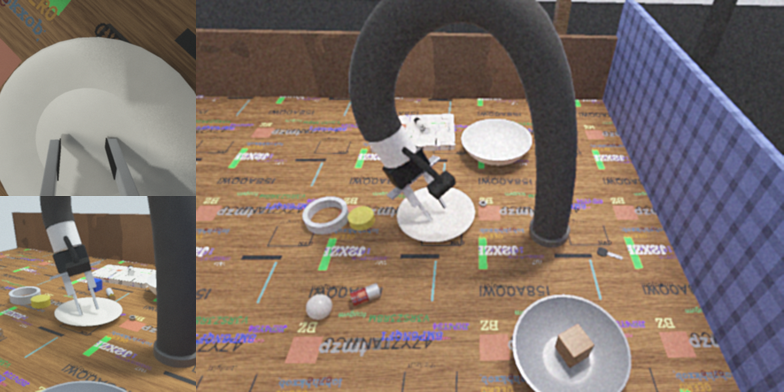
Relative to the camera, the plate seen at 95,109 sits at a depth of 13 cm.
The Euclidean distance from point 91,11 to point 77,85 measures 6 cm.
distance from the plate seen at 95,109 to point 98,26 is roughly 7 cm
The direct distance between point 60,38 and point 96,19 works out to 3 cm.
The scene depth at point 91,11 is 13 cm.
The z-distance from the camera to point 77,85 is 13 cm.
Point 96,19 is at a depth of 13 cm.
Taking depth into account, point 155,158 and point 100,128 are 5 cm apart.
